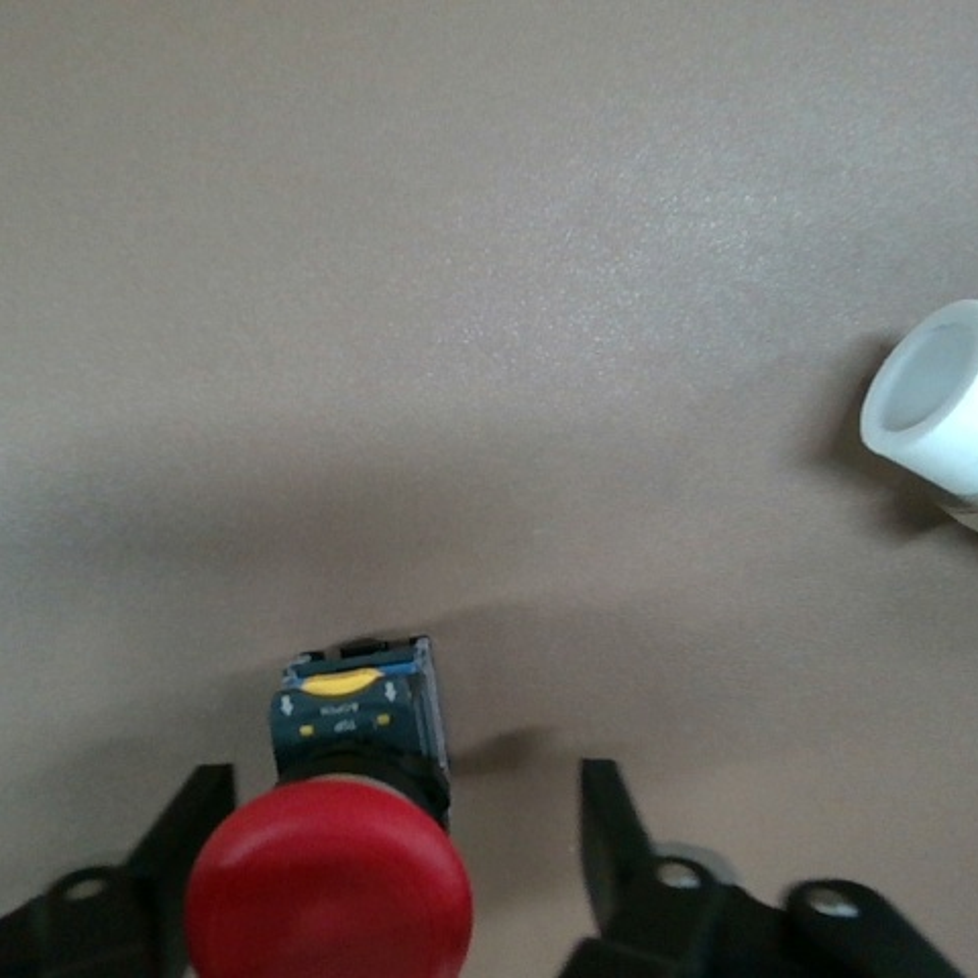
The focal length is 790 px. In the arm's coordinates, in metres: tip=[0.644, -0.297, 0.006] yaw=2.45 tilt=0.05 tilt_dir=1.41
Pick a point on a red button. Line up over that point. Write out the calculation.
Red button: at (327, 877)
Spot straight below the gripper: (412, 745)
Gap right in the image ≈ -0.009 m
Gap up in the image ≈ 0.020 m (as if seen from straight overhead; perspective puts the point's pixel below the landing spot)
Image right, in the arm's axes = (cos(yaw), sin(yaw)) = (cos(2.45), sin(2.45)) = (-0.770, 0.638)
Image up, in the arm's axes = (-sin(yaw), cos(yaw)) = (-0.638, -0.770)
Move = gap right · image right + gap up · image up = -0.009 · (-0.770, 0.638) + 0.020 · (-0.638, -0.770) = (-0.006, -0.021) m
Goal = tip + move = (0.644, -0.297) + (-0.006, -0.021) = (0.638, -0.318) m
Length of the move = √((-0.006)² + (-0.021)²) = 0.022 m
Lined up before the move (within 0.02 m)? 0.022 ≥ 0.02, so no
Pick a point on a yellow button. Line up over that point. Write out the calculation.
Yellow button: at (341, 683)
Spot straight below the gripper: (412, 745)
Gap right in the image ≈ -0.011 m
Gap up in the image ≈ 0.031 m
Image right, in the arm's axes = (cos(yaw), sin(yaw)) = (cos(2.45), sin(2.45)) = (-0.770, 0.638)
Image up, in the arm's axes = (-sin(yaw), cos(yaw)) = (-0.638, -0.770)
Move = gap right · image right + gap up · image up = -0.011 · (-0.770, 0.638) + 0.031 · (-0.638, -0.770) = (-0.011, -0.031) m
Goal = tip + move = (0.644, -0.297) + (-0.011, -0.031) = (0.633, -0.328) m
Length of the move = √((-0.011)² + (-0.031)²) = 0.033 m
Lined up before the move (within 0.02 m)? 0.033 ≥ 0.02, so no
